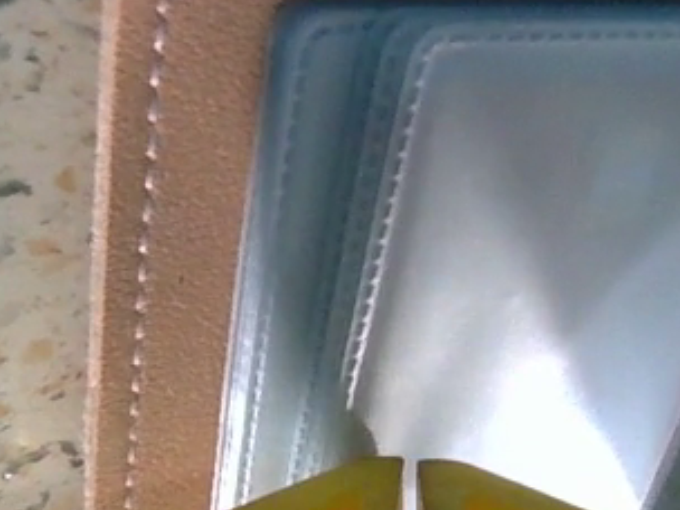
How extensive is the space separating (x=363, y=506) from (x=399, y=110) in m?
0.035

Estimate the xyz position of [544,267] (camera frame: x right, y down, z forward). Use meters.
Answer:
(0.021, 0.001, 0.086)

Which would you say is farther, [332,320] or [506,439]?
[506,439]

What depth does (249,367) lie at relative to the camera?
0.268 feet

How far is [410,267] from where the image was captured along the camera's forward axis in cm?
7.8

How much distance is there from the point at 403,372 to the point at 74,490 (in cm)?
3.6

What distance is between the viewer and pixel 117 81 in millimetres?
65

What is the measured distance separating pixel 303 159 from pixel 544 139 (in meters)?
0.022

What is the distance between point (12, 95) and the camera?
0.067 metres

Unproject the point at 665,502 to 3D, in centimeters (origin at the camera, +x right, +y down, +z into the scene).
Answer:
(4.7, 3.6, 12.6)

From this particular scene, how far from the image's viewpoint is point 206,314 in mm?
78

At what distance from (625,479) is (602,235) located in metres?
0.047

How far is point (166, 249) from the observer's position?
0.073 metres

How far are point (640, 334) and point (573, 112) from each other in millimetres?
36

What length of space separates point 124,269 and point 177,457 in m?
0.023

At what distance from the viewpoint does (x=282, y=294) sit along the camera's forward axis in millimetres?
78

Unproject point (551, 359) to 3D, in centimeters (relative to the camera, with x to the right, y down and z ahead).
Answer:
(2.3, 1.1, 9.6)

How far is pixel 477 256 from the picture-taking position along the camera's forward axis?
0.081 meters

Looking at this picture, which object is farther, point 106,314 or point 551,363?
point 551,363

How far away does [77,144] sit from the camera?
0.071 m
